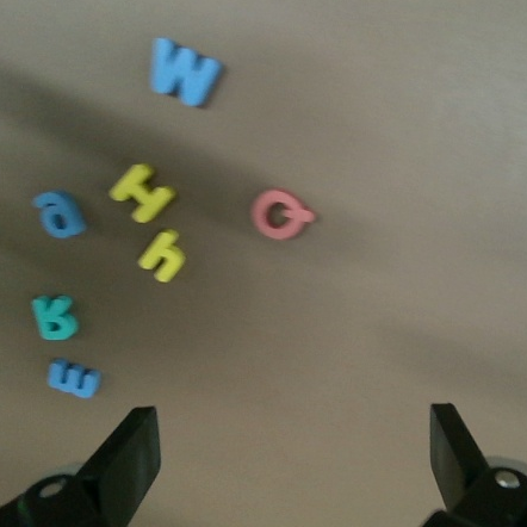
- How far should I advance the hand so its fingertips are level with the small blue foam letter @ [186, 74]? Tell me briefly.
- About 13 centimeters.
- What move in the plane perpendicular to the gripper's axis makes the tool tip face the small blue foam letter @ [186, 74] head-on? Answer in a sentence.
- Move 7 centimeters to the left and 15 centimeters up to align with the small blue foam letter @ [186, 74].
